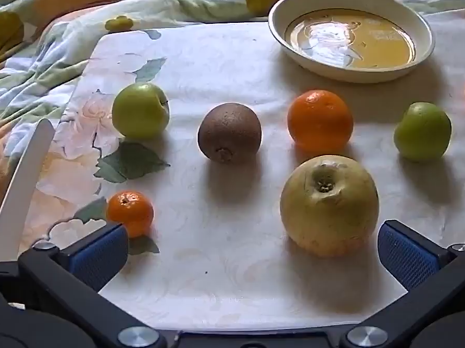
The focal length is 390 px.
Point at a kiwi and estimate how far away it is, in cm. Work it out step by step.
Position in the image: (229, 133)
Edges: (197, 134), (261, 134)
Apparent span = 261 − 197 = 64 px
Real span ≈ 5.3 cm
Depth = focal length × real span / apparent span = 390 × 5.3 / 64 = 32.3 cm
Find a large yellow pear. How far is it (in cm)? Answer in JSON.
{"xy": [328, 206], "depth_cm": 24.0}
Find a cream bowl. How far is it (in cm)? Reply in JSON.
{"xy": [422, 24], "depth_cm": 43.5}
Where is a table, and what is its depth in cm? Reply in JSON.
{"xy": [232, 273], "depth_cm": 26.5}
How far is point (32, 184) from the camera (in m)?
0.309
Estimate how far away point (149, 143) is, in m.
0.357
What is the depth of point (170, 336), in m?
0.062
